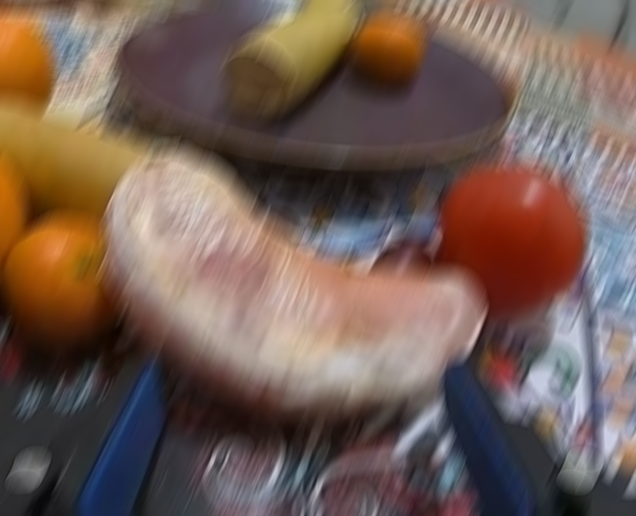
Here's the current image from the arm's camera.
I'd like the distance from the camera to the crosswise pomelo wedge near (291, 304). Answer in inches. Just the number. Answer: 5
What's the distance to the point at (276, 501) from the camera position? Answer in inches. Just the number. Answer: 4
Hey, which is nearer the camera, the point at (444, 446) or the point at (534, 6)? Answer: point at (444, 446)
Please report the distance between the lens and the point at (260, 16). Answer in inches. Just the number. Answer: 12
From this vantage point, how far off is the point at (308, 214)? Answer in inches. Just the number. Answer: 8
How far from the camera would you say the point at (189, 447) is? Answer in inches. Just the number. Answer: 5
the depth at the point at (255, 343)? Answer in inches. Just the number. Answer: 5
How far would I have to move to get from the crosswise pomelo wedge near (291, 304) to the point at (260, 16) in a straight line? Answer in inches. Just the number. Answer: 9
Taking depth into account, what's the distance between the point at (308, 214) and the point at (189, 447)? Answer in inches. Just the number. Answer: 4
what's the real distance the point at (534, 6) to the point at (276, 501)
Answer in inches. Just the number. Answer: 71
